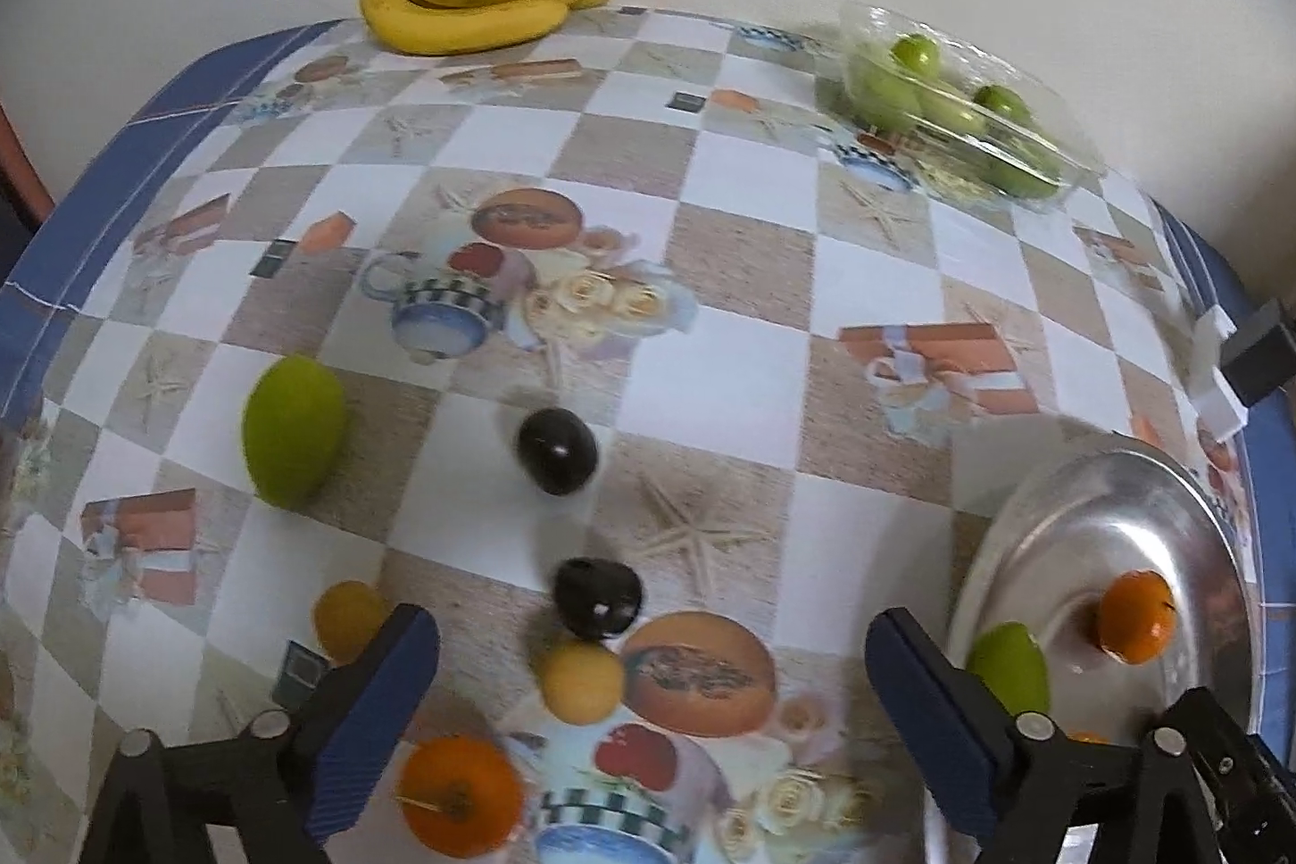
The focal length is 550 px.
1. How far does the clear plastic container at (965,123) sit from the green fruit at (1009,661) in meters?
around 0.293 metres
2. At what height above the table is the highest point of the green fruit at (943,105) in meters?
around 0.050 metres
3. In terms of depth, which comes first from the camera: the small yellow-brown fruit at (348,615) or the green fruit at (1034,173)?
the small yellow-brown fruit
